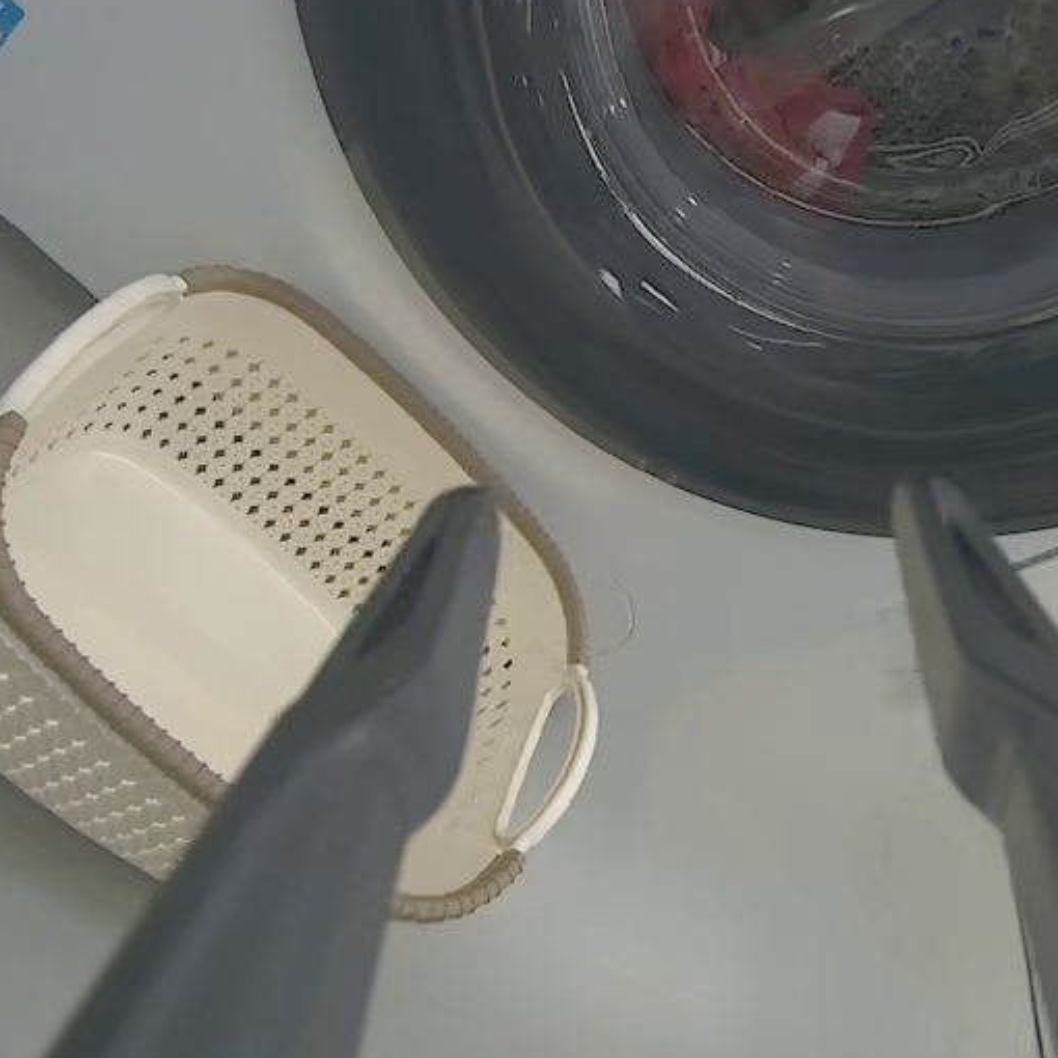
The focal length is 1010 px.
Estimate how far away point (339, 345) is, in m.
0.501
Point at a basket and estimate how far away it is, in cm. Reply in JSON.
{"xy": [210, 461], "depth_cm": 54.1}
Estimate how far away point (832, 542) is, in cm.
55.9
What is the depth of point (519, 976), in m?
0.599
